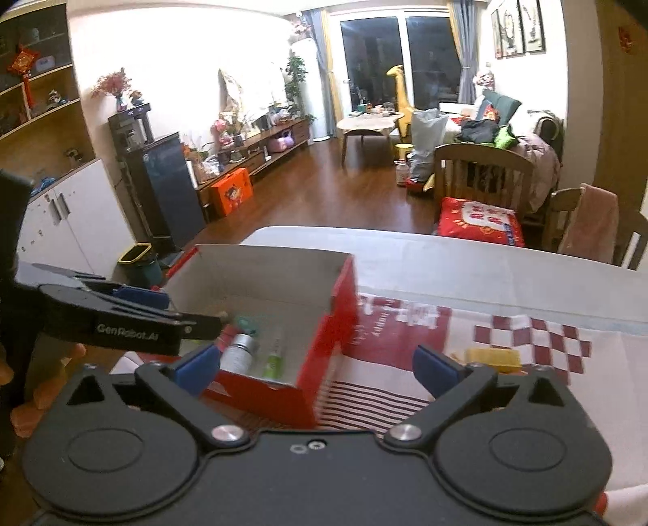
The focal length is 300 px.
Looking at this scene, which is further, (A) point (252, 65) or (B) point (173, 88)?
(A) point (252, 65)

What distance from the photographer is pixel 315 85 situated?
397.6 centimetres

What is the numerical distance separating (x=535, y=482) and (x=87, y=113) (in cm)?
257.7

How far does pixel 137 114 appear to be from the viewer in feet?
5.96

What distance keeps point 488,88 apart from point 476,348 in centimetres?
456.1

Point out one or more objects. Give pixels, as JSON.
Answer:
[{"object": "yellow block", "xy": [492, 358]}]

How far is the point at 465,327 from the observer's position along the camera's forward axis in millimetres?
399

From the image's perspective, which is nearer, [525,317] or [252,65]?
[525,317]

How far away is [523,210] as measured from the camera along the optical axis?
1.06m

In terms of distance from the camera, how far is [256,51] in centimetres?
303.6

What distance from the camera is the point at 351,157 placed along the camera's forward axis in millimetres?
3552

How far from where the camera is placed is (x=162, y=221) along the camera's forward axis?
2074 millimetres

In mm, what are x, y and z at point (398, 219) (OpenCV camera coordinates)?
(598, -433, 2167)

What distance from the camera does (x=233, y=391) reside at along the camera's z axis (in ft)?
0.98

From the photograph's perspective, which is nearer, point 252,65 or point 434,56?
point 252,65

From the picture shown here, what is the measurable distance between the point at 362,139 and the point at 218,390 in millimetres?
4251

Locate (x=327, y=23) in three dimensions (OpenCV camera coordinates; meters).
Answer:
(0.151, -3.909, 3.430)

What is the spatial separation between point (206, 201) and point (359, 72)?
3.32 m
